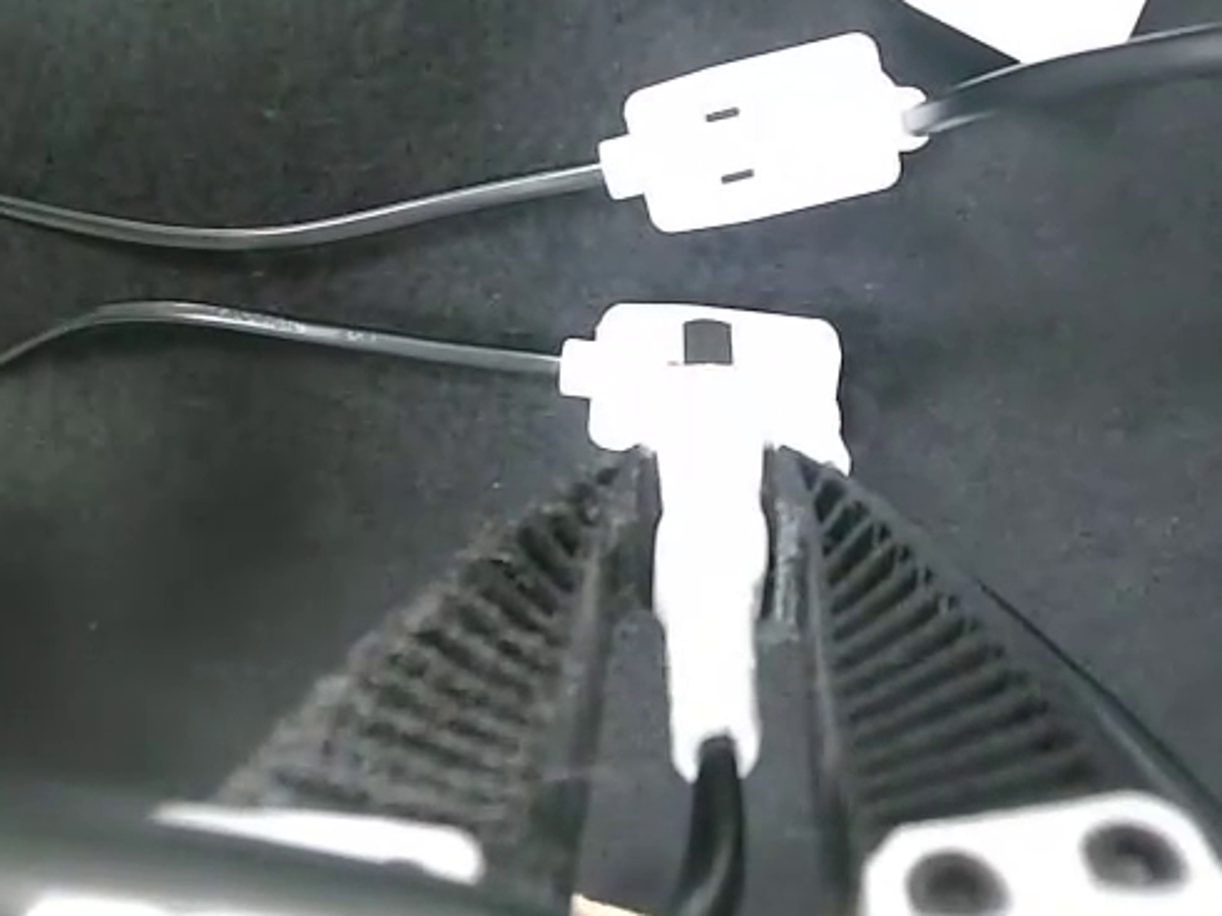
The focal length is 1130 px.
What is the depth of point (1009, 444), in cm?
24.4
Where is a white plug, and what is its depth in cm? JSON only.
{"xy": [785, 130], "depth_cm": 20.5}
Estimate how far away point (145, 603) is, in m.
0.255
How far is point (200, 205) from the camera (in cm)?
23.2
